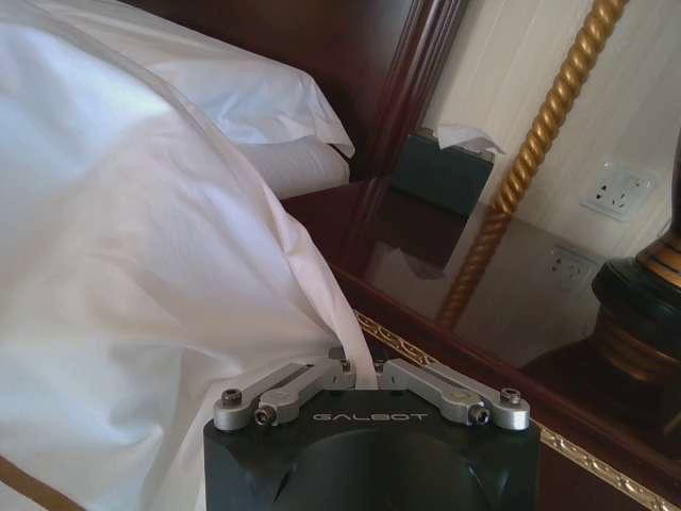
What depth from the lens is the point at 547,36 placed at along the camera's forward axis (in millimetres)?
694

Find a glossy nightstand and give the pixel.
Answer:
[447, 266]

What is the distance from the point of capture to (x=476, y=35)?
750mm

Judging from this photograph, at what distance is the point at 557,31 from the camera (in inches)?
26.98

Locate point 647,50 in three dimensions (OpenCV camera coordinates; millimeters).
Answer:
(487, -323, 639)

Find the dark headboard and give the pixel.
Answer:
[352, 73]

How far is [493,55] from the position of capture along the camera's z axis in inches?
29.31

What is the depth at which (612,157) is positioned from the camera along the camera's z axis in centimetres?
70.4

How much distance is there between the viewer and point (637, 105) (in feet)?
2.18

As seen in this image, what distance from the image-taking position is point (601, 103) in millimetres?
685

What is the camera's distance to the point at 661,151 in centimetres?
67.4

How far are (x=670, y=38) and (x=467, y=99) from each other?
0.30m

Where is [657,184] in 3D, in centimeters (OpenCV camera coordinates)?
(54.1, -12.4, 68.7)

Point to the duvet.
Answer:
(128, 244)
